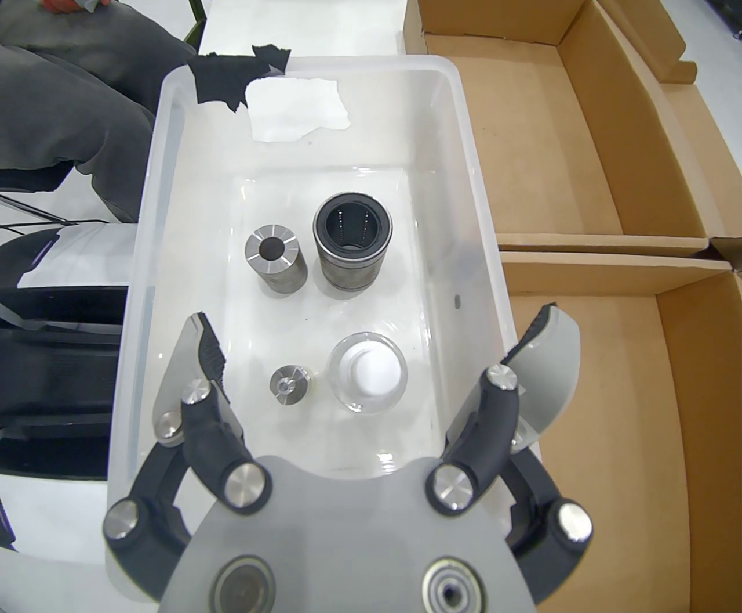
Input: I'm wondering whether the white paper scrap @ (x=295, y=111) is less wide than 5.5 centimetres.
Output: yes
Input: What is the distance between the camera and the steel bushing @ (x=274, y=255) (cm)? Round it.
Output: ~20 centimetres
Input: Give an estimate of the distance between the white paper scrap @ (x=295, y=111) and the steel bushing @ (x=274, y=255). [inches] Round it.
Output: ~4 inches
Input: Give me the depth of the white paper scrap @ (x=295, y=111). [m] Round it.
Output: ~0.21 metres
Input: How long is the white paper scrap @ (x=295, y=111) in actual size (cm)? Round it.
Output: ~7 centimetres
